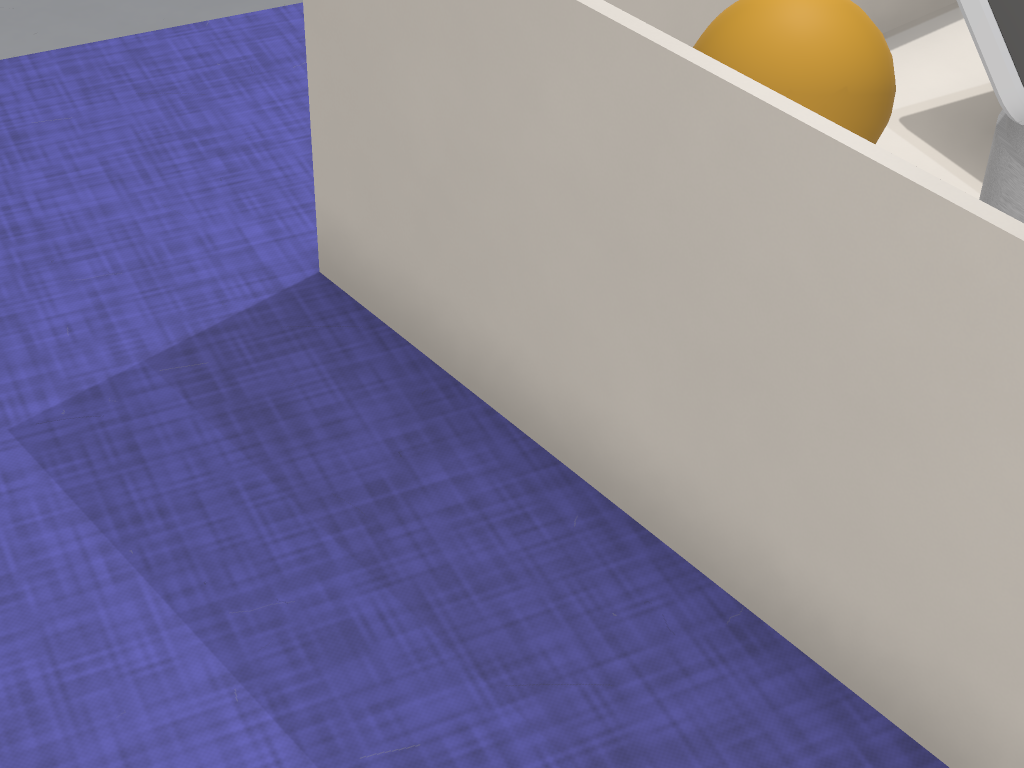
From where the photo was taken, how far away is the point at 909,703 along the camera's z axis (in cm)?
48.4

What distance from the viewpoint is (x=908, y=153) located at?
0.739 m

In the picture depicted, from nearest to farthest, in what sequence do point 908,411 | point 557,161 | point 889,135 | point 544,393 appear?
1. point 908,411
2. point 557,161
3. point 544,393
4. point 889,135

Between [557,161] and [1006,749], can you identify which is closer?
[1006,749]

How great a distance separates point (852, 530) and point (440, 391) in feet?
0.608

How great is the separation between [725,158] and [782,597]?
140mm

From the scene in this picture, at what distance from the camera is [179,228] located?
687mm

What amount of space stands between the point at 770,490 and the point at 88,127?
0.392 metres

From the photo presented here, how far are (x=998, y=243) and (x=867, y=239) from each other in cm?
4.0

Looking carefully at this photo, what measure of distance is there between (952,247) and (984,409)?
4.2 centimetres

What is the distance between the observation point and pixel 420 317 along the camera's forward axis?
0.617 m

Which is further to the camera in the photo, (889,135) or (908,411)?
(889,135)

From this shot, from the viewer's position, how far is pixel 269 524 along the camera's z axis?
55.3 centimetres

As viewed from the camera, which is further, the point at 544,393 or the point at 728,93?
the point at 544,393

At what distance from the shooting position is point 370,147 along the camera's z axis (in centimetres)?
59.7

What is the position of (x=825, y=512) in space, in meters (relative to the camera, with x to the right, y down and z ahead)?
(0.089, 0.036, 0.480)

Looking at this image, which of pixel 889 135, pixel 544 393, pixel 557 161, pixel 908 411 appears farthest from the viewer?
pixel 889 135

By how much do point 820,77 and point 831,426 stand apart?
0.193 meters

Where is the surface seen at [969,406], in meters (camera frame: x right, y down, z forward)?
(0.113, 0.006, 0.419)

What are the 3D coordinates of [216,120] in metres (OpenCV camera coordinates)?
(-0.132, -0.117, 0.755)

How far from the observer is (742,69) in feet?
2.023

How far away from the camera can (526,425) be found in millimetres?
589

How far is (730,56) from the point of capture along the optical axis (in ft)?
2.035
